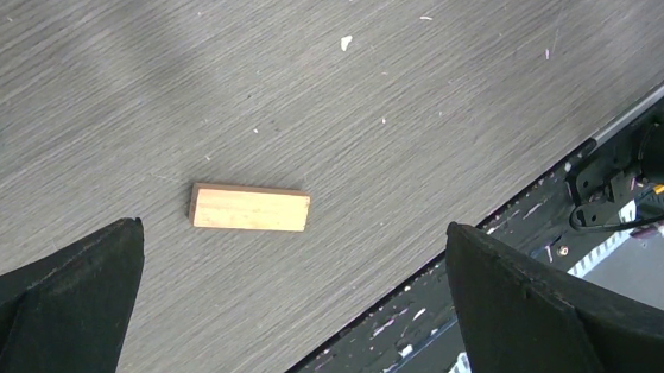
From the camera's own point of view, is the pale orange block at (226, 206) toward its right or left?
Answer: Left
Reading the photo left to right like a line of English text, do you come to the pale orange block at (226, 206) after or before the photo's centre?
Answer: Before
